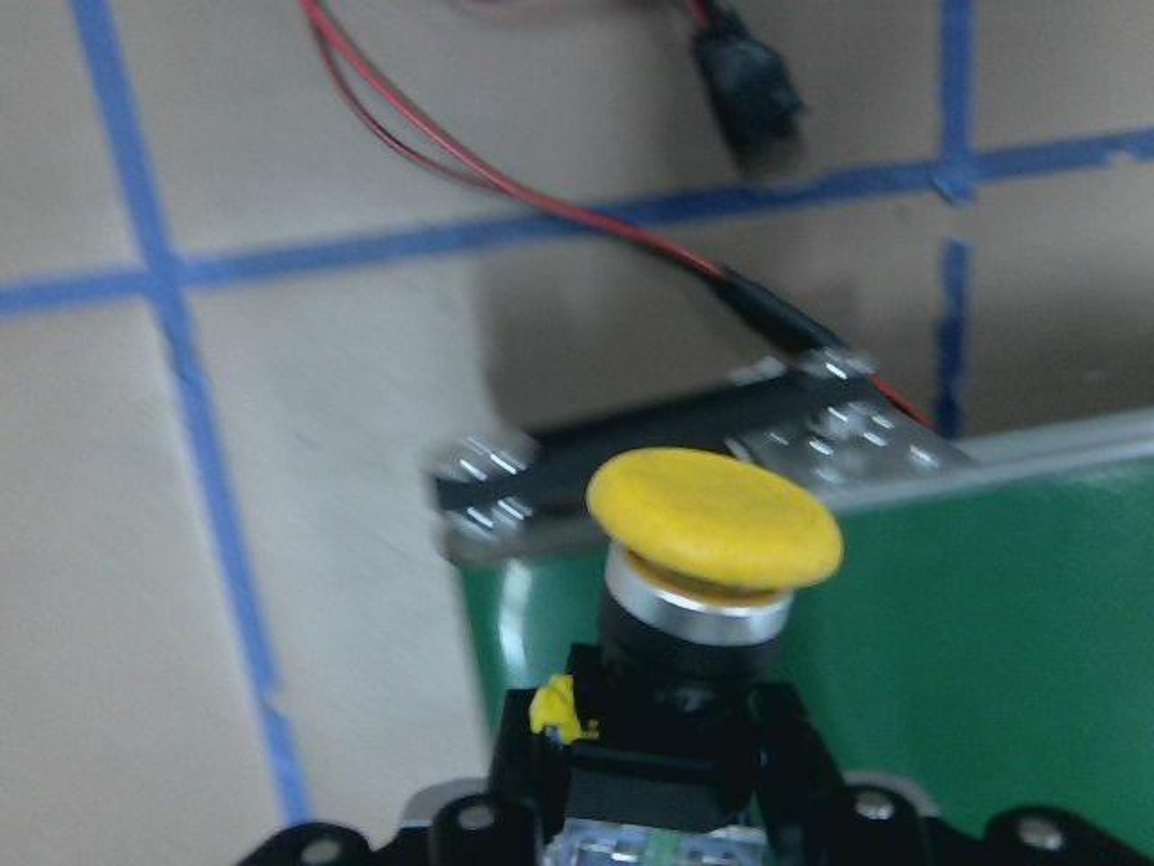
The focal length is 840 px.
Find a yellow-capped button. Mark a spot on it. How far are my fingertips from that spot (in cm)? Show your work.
Where the fingertips would meet: pixel (646, 736), depth ≈ 16.0 cm
Yellow-capped button: pixel (718, 522), depth ≈ 13.9 cm
Forward = object depth - fingertip depth = 13.9 - 16.0 = -2.1 cm
Right of the fingertips ≈ 1.0 cm
Down from the fingertips ≈ -4.3 cm
Distance = √(forward² + right² + down²) = √((-2.1)² + 1.0² + (-4.3)²) = 4.9 cm
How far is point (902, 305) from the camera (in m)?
0.27
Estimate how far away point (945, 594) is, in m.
0.22
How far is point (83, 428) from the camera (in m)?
0.26
